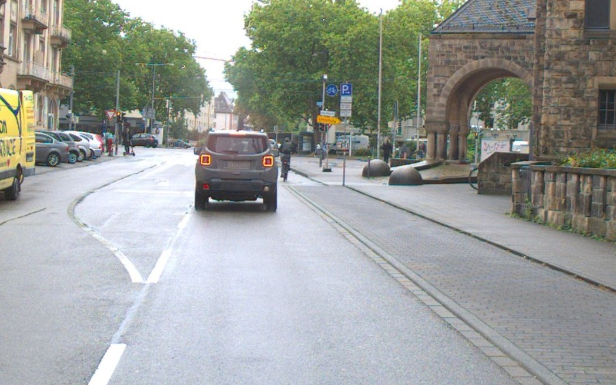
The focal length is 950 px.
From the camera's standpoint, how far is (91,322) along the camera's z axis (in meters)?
7.75

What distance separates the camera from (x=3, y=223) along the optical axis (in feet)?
52.4

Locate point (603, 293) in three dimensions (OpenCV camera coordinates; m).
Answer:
(3.10, 1.00, 10.20)

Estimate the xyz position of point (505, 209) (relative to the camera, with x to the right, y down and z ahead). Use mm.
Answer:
(4443, 362, 21627)

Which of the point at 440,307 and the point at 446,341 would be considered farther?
the point at 440,307

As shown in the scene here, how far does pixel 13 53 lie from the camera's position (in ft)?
197

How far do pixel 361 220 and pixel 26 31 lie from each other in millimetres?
49644

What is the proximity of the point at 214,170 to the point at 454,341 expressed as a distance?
12.8 m

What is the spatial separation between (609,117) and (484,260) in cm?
1265

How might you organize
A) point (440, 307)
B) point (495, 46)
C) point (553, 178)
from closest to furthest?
point (440, 307) < point (553, 178) < point (495, 46)

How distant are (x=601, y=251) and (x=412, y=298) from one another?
5.19 m

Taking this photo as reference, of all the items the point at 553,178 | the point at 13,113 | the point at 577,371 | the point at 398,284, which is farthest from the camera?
the point at 13,113

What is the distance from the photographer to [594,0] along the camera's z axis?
24.0m

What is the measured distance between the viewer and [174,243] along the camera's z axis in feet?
44.3

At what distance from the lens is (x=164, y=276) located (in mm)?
10308

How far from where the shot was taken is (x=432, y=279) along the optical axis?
10644 millimetres

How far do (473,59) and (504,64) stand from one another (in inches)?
60.5

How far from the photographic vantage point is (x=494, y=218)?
19.2 m

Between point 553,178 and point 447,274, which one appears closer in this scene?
point 447,274

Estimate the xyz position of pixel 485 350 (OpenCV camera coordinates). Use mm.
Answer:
(1319, 1118, 7217)

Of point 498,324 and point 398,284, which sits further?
point 398,284

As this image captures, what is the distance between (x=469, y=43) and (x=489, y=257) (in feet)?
117

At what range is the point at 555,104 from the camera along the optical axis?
24112 mm
